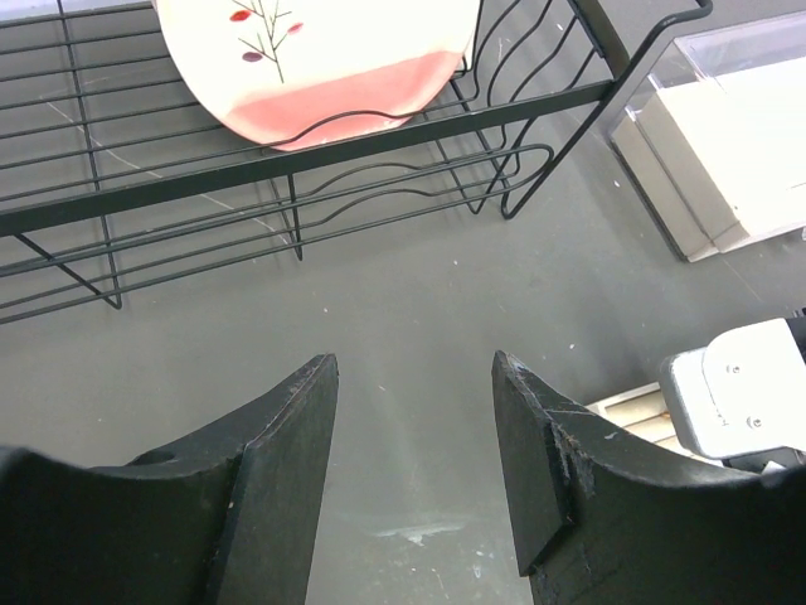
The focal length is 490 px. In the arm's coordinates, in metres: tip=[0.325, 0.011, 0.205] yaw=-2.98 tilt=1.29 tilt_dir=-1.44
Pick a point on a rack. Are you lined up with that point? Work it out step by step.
Rack: pixel (130, 192)
Spot straight below the gripper: (385, 450)
Offset right in the picture ≈ -0.113 m
Offset up in the picture ≈ 0.079 m
Picture right, in the arm's axes = (cos(yaw), sin(yaw)) = (cos(-2.98), sin(-2.98)) = (-0.987, -0.161)
Picture up, in the arm's axes = (-sin(yaw), cos(yaw)) = (0.161, -0.987)
Move = offset right * picture right + offset up * picture up = -0.113 * (-0.987, -0.161) + 0.079 * (0.161, -0.987) = (0.124, -0.060) m
Goal = tip + move = (0.325, 0.011) + (0.124, -0.060) = (0.449, -0.049) m
Length of the move = sqrt(0.124^2 + (-0.060)^2) = 0.138 m
Lined up (within 0.02 m)? 0.138 >= 0.02, so no
